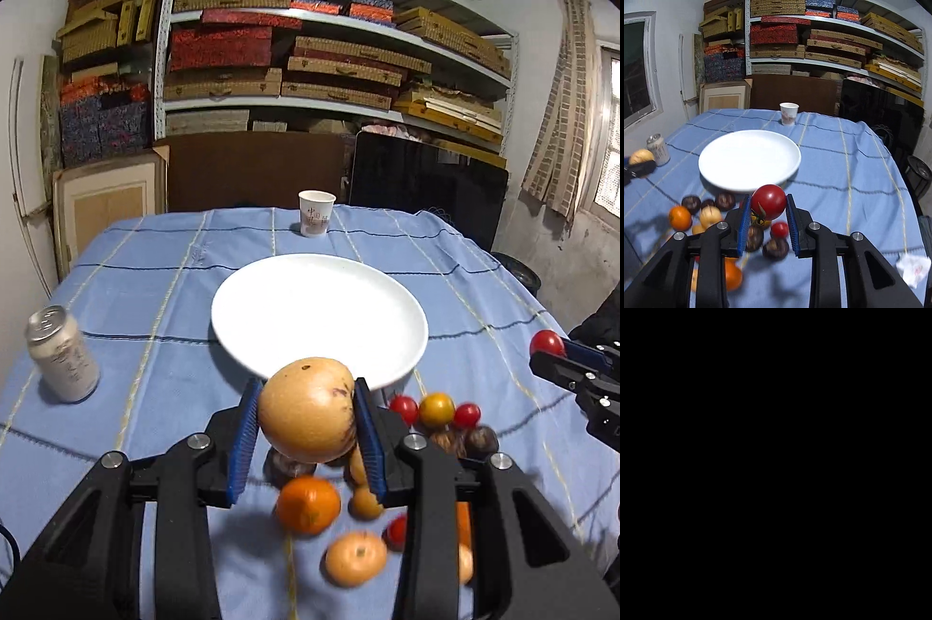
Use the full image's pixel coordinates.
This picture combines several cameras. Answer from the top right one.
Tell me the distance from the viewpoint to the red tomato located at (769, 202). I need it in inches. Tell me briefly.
The range from the camera to the red tomato located at (769, 202) is 4.2 in.

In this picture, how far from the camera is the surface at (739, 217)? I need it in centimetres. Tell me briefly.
Relative to the camera, the surface at (739, 217) sits at a depth of 8.5 cm.

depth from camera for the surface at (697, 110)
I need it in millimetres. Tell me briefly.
The distance from the camera to the surface at (697, 110) is 1545 mm.

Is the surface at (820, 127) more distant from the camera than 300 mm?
yes

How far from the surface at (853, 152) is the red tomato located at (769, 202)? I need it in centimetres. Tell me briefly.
Going straight from the red tomato located at (769, 202) to the surface at (853, 152) covers 41.5 cm.

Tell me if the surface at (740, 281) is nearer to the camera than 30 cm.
yes

